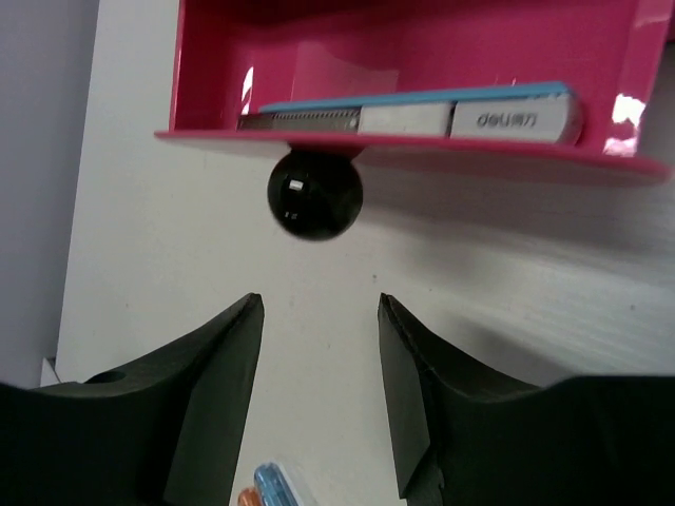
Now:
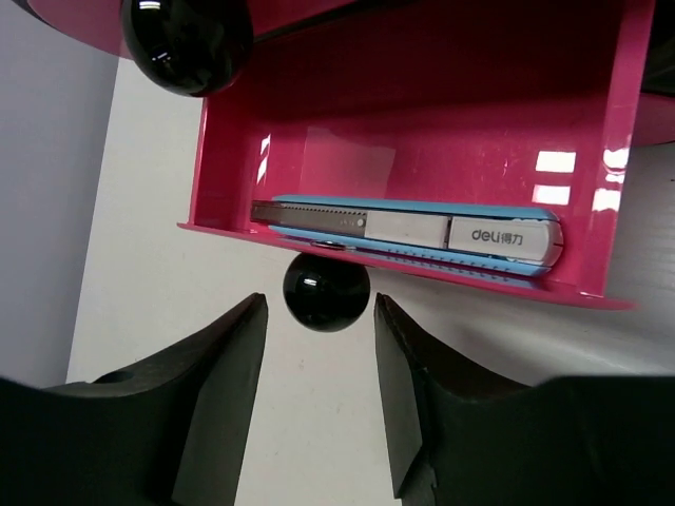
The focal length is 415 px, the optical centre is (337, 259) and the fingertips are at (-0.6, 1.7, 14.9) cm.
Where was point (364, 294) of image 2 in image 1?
[356, 204]
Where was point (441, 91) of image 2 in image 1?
out of view
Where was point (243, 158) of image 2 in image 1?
[227, 67]
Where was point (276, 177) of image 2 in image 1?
[264, 88]
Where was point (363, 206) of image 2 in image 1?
[356, 104]
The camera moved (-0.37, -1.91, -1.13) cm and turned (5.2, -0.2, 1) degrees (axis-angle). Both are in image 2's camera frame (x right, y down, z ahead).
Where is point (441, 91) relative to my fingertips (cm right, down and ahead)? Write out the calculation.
Same point in image 1: out of view, so can't triangulate
Depth ≈ 13.9 cm
Right of the camera = (x - centre x) · depth / focal length = (441 - 337) · 13.9 / 415 = 3.5 cm
Down from the camera = (y - centre y) · depth / focal length = (91 - 259) · 13.9 / 415 = -5.6 cm
From the fingertips = (right, down, depth) - fingertips = (3.5, -5.6, 13.9) - (-0.6, 1.7, 14.9) = (4.1, -7.3, -1.0) cm
Between the fingers? no
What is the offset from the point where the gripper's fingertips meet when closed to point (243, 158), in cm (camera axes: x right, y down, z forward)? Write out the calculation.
Same point in image 1: (227, 67)
Lens distortion: small
With the camera's turn undone = (227, 67) rotated by (-5.2, 0.2, -1) degrees = (230, 113)
Parallax in y = 113 - 158 = -45 px
Pixels from centre = 113 - 259 = -146 px
Depth = (focal length · move down - pixels from centre · move ahead) / parallax = (415 · (-1.91) - (-146) · (-1.13)) / (-45) = (-792.65 - 164.98) / (-45) = -957.63 / (-45) = 21.3 cm
Right of the camera = (x - centre x) · depth / focal length = (243 - 337) · 21.3 / 415 = -4.8 cm
Down from the camera = (y - centre y) · depth / focal length = (158 - 259) · 21.3 / 415 = -5.2 cm
From the fingertips = (right, down, depth) - fingertips = (-4.8, -5.2, 21.3) - (-0.6, 1.7, 14.9) = (-4.2, -6.9, 6.4) cm
Between the fingers? no
